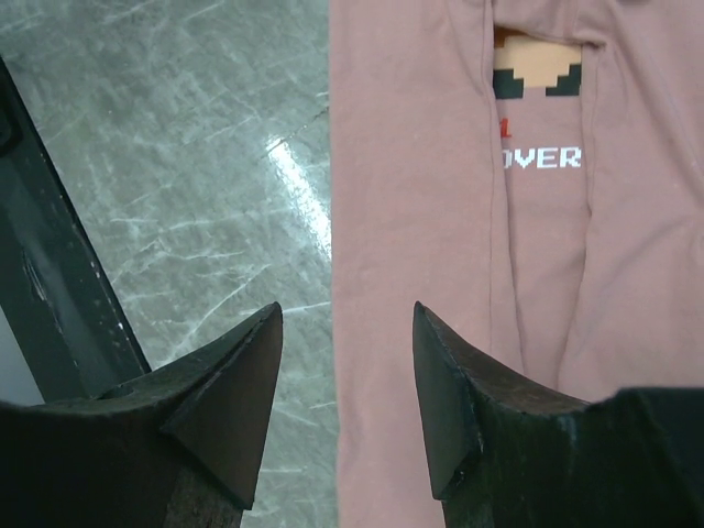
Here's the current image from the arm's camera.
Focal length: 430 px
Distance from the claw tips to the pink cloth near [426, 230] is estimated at 17 cm.
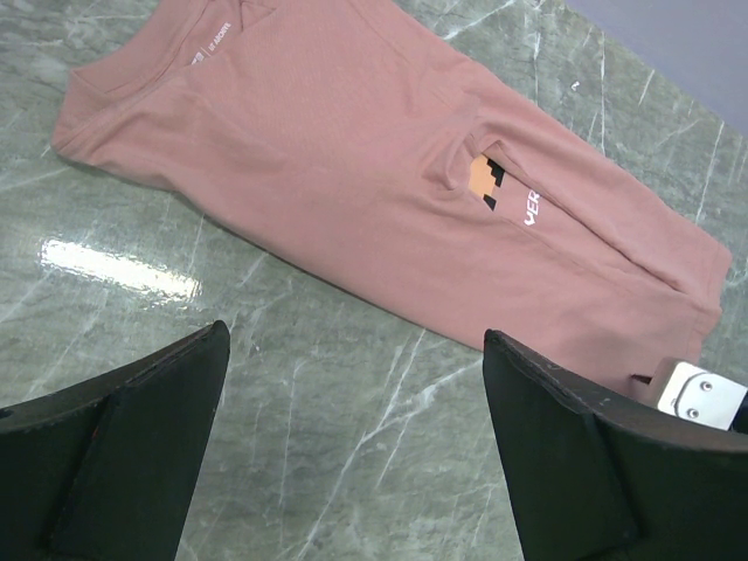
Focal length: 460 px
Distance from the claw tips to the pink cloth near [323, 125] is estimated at 25 cm.
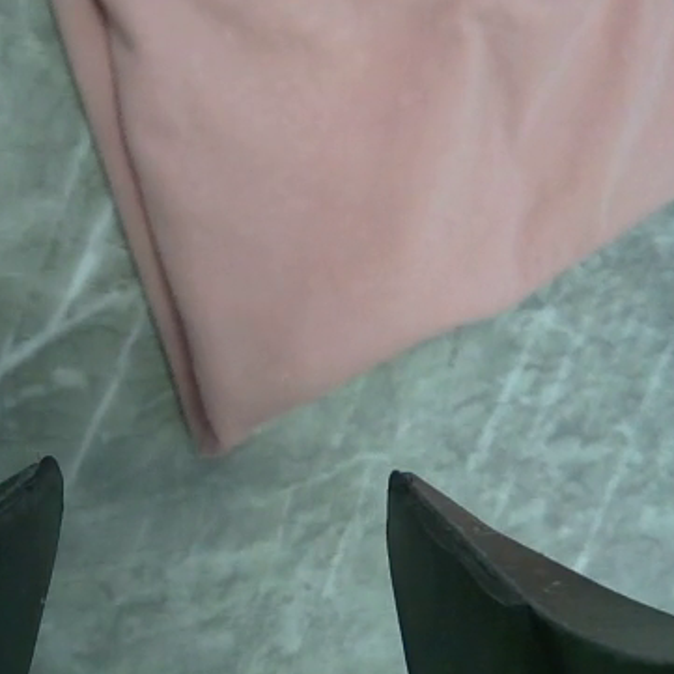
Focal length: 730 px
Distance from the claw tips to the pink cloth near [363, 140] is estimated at 11 cm.
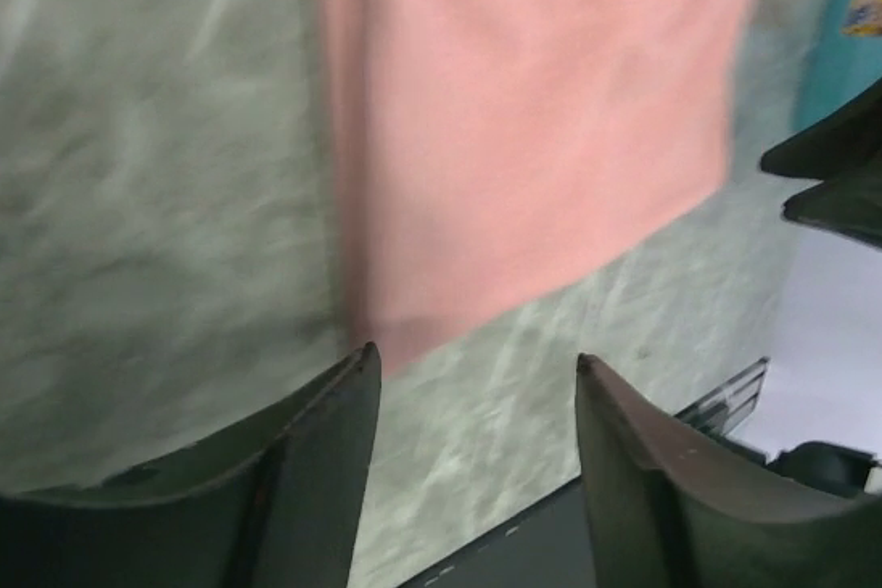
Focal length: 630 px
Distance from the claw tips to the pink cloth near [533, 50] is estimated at 12 cm.
